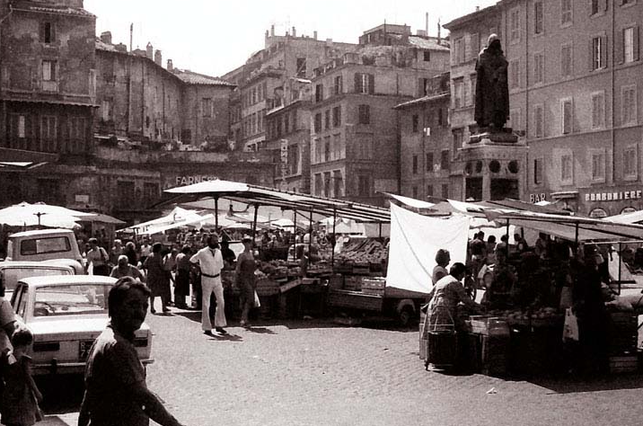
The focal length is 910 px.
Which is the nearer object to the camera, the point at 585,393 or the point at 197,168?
the point at 585,393

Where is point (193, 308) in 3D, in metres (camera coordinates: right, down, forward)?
(-3.19, 2.39, 22.96)

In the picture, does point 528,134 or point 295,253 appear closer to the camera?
point 295,253

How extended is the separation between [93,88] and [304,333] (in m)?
48.4

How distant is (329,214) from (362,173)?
159 feet

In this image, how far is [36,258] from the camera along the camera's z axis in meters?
23.2

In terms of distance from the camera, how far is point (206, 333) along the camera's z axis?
1687 centimetres

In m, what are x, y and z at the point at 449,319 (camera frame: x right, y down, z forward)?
(1.75, 1.45, 12.40)

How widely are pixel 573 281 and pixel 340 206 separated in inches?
352

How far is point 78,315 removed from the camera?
11.2 m

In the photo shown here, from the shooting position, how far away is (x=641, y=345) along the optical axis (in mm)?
13600

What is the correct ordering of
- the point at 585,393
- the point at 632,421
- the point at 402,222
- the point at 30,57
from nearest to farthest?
the point at 632,421
the point at 585,393
the point at 402,222
the point at 30,57

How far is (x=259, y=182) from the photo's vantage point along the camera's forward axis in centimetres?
7034

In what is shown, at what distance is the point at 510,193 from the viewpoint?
21258mm

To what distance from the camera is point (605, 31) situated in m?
43.8

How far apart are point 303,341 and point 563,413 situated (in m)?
6.80

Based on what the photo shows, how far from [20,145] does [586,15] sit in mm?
35688

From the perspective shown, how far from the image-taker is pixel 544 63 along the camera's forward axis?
48432 mm

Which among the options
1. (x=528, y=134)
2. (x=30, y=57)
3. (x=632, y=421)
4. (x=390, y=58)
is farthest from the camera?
(x=390, y=58)

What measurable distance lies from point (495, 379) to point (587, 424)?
2914mm

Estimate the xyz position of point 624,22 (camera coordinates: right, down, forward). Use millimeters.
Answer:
(14457, -9063, 42633)

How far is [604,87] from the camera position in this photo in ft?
144

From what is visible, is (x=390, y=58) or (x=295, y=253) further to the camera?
(x=390, y=58)
